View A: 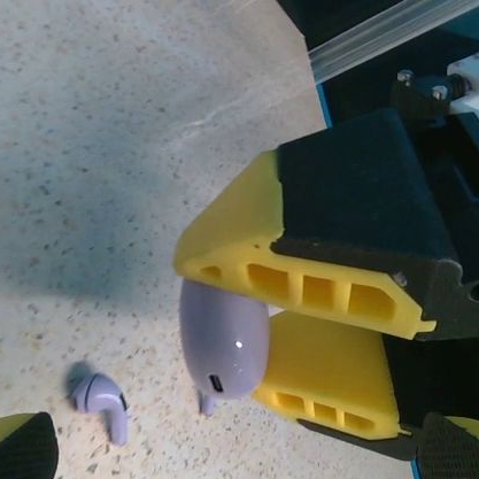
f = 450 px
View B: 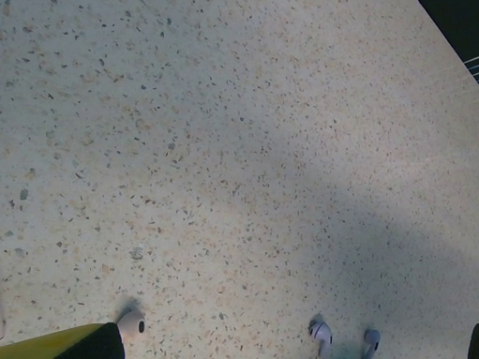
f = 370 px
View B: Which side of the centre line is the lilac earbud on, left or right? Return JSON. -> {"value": "right"}
